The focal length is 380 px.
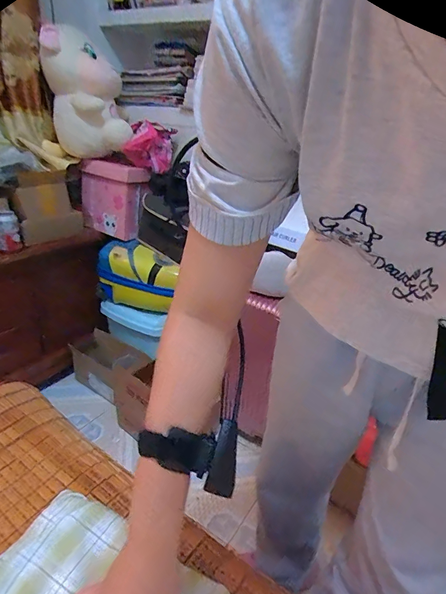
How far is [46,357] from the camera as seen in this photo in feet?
4.957

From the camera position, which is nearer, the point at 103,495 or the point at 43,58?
the point at 103,495

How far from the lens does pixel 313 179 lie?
0.254 meters

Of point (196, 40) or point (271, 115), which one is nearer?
point (271, 115)

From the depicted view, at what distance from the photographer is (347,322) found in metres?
0.420

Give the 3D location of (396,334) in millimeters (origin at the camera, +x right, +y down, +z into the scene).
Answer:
(181, 40, 392)

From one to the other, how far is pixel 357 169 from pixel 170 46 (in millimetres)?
1472

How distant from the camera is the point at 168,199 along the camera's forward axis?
4.269 ft

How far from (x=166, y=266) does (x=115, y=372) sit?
48.1cm

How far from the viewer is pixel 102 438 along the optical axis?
1.276m

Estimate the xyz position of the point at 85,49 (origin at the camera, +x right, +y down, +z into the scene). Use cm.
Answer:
(-42.8, -77.1, 116.9)

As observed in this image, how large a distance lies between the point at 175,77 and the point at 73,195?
56.2 cm

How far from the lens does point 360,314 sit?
40.8 cm

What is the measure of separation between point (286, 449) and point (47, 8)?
5.482 feet

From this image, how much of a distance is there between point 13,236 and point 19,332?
40.3cm

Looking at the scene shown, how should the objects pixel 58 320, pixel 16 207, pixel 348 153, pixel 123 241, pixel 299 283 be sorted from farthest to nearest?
pixel 58 320 > pixel 123 241 > pixel 16 207 > pixel 299 283 > pixel 348 153

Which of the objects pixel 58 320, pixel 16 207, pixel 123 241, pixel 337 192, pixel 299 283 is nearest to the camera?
pixel 337 192

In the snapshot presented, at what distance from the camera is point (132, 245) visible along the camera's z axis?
4.358ft

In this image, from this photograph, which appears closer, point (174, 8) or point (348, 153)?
point (348, 153)

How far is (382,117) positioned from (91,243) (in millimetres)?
1411

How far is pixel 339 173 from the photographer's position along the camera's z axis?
23.9 cm

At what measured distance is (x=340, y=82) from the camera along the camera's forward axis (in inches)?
8.00

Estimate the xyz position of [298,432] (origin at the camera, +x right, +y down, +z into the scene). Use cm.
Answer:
(11.3, 20.4, 56.6)
